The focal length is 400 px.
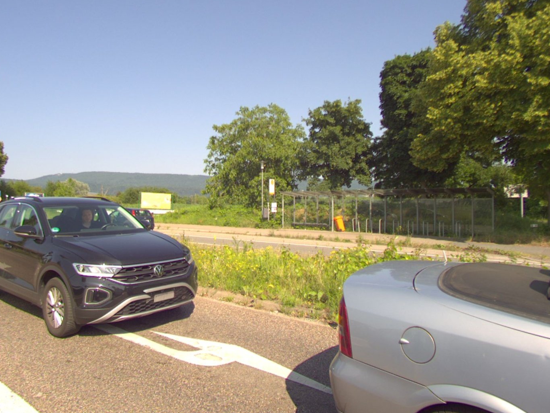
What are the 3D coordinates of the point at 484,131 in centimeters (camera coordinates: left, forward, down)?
(-945, 1922, -332)

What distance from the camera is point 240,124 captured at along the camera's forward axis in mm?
36432

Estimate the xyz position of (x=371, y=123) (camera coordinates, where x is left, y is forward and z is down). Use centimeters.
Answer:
(-775, 3326, -653)

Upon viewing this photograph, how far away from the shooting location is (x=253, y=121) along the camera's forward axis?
33427 mm

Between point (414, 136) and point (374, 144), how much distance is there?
30.7ft

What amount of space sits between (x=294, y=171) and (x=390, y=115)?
11259 mm

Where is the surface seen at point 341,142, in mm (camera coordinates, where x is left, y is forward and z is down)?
(-5217, 32212, -4967)

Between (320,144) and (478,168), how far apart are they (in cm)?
1287

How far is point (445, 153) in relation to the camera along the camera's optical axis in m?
22.0

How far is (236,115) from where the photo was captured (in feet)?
119

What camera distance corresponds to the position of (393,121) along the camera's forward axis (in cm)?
3092

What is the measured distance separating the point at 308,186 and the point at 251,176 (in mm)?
5087

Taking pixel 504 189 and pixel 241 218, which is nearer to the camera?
pixel 241 218

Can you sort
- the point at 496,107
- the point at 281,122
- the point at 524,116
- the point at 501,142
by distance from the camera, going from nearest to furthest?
the point at 524,116 < the point at 496,107 < the point at 501,142 < the point at 281,122

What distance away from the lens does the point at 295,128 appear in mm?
39825

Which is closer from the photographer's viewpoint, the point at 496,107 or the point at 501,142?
the point at 496,107

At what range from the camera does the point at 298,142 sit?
3474cm

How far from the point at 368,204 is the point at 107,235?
2785cm

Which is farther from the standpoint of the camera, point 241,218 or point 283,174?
point 283,174

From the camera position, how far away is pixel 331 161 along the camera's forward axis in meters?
32.0

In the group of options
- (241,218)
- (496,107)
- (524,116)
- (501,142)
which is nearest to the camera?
(524,116)

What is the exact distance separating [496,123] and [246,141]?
800 inches

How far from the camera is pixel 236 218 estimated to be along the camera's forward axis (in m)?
30.5
